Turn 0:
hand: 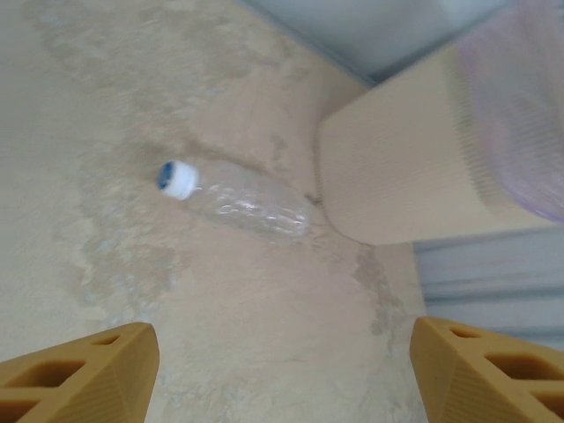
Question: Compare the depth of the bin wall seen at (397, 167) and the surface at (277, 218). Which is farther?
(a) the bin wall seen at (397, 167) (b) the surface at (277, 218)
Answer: (a)

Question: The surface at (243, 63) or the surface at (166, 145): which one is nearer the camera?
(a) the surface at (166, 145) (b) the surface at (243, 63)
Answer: (a)

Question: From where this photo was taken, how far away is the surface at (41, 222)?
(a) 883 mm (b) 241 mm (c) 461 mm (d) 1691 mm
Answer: (b)

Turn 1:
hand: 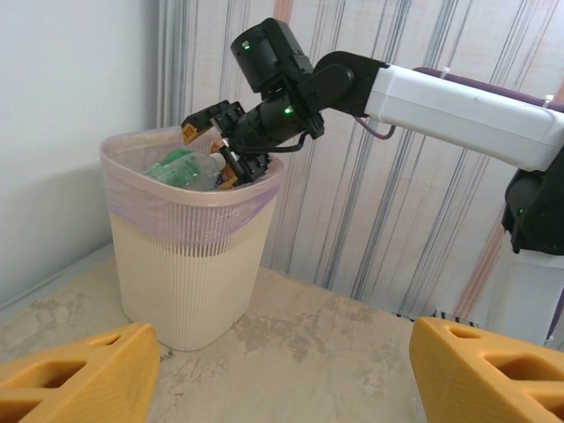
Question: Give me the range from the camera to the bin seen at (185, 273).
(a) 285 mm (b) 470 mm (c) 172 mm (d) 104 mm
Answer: (b)

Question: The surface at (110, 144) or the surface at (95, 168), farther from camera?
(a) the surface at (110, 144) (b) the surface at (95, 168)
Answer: (b)

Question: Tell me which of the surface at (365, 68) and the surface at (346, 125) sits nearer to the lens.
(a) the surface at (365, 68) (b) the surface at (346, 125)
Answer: (a)

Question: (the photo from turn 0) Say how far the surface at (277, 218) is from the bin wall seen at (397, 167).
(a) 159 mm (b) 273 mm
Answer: (a)

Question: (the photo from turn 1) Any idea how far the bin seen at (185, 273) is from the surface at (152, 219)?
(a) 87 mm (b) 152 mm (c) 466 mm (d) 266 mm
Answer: (a)

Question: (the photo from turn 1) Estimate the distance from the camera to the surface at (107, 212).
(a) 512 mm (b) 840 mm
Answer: (b)

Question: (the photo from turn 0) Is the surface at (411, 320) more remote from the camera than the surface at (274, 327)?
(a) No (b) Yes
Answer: (b)

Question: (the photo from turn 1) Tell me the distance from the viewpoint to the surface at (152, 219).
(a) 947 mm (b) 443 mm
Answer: (b)

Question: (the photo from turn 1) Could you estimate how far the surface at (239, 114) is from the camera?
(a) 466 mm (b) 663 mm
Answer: (a)

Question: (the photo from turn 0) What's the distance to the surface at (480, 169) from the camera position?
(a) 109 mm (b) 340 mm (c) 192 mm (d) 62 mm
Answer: (b)

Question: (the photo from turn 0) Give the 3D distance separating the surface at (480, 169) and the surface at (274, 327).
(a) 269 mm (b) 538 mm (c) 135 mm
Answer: (a)

